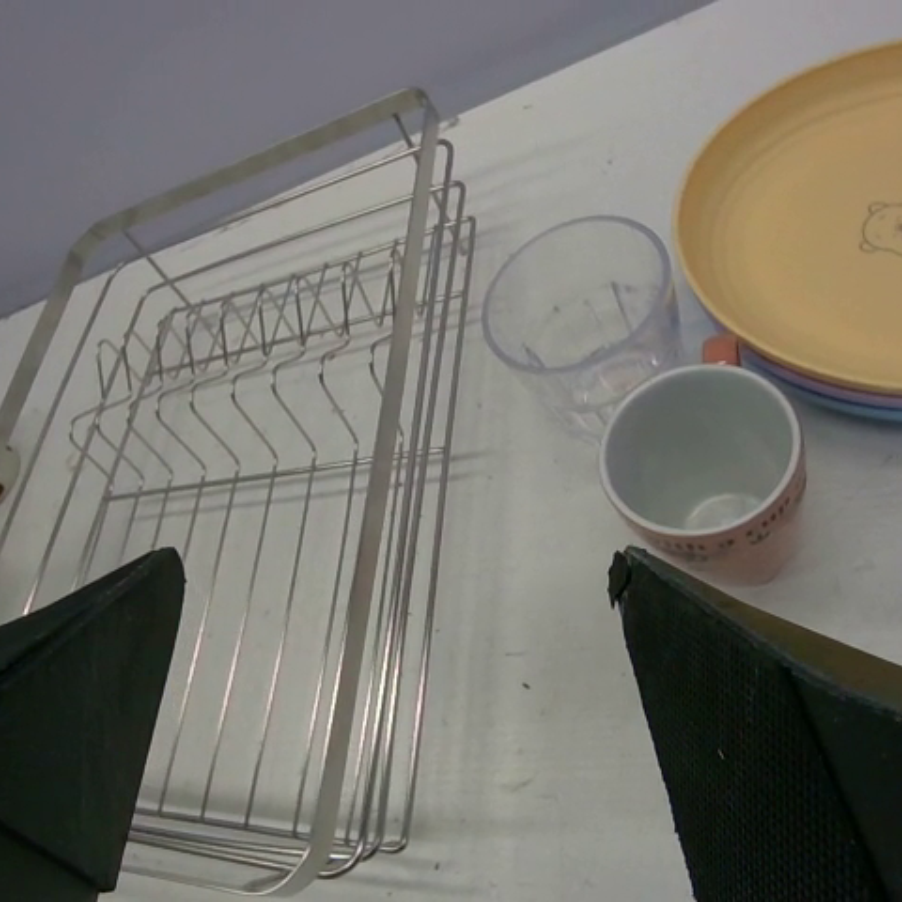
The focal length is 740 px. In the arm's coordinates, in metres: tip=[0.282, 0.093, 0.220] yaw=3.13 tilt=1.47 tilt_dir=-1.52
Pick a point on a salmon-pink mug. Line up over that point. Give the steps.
Salmon-pink mug: pixel (705, 472)
Spot straight below the gripper: (655, 746)
Error right in the image ≈ 0.047 m
Error up in the image ≈ 0.100 m
Image right, in the arm's axes = (cos(yaw), sin(yaw)) = (cos(3.13), sin(3.13)) = (-1.000, 0.012)
Image up, in the arm's axes = (-sin(yaw), cos(yaw)) = (-0.012, -1.000)
Move = error right × image right + error up × image up = 0.047 × (-1.000, 0.012) + 0.100 × (-0.012, -1.000) = (-0.048, -0.099) m
New position = tip + move = (0.282, 0.093) + (-0.048, -0.099) = (0.234, -0.006) m
Distance to move = √((-0.048)² + (-0.099)²) = 0.110 m
Lined up already (within 0.02 m)? 0.110 ≥ 0.02, so no
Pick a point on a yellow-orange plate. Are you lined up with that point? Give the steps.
Yellow-orange plate: pixel (808, 226)
Spot straight below the gripper: (655, 746)
Error right in the image ≈ 0.119 m
Error up in the image ≈ 0.214 m
Image right, in the arm's axes = (cos(yaw), sin(yaw)) = (cos(3.13), sin(3.13)) = (-1.000, 0.012)
Image up, in the arm's axes = (-sin(yaw), cos(yaw)) = (-0.012, -1.000)
Move = error right × image right + error up × image up = 0.119 × (-1.000, 0.012) + 0.214 × (-0.012, -1.000) = (-0.122, -0.213) m
New position = tip + move = (0.282, 0.093) + (-0.122, -0.213) = (0.160, -0.120) m
Distance to move = √((-0.122)² + (-0.213)²) = 0.245 m
Lined up (within 0.02 m)? 0.245 ≥ 0.02, so no
